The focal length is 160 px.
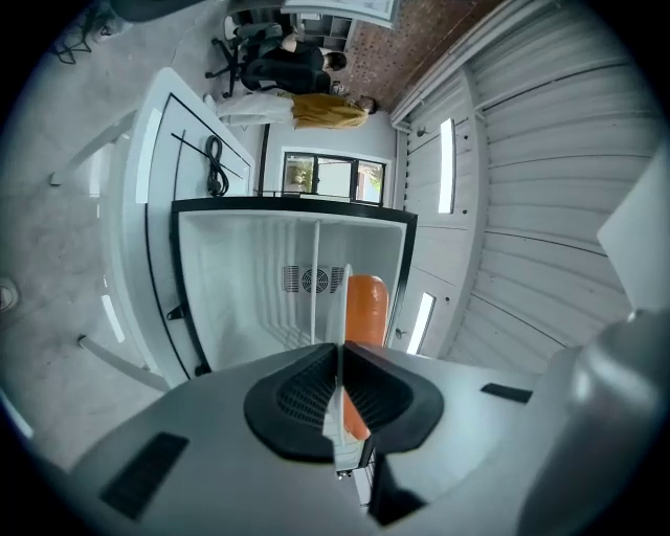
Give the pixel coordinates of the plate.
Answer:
(343, 315)

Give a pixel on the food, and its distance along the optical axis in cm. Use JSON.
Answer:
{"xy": [366, 305], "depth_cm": 12.3}

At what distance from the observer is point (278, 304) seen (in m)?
0.47

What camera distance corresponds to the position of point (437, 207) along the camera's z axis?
209.8 cm

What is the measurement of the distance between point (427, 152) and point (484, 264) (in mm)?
2088

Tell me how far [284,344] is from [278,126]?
359.3 centimetres

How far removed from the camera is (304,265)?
0.46m

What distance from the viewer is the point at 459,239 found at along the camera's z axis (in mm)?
1715

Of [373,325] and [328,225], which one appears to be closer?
[373,325]

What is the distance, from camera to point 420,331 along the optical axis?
73.52 inches

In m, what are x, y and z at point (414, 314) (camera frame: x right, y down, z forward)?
(1.378, 0.867, 2.602)

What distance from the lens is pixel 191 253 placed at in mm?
229

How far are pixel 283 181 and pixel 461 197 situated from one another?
298.8 centimetres

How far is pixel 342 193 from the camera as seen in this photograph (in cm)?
315.1

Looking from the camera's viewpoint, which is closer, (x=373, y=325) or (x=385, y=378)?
(x=385, y=378)

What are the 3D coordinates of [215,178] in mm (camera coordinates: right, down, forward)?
(-324, -234, 328)

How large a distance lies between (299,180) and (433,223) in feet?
8.44

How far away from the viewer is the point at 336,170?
3.01 m
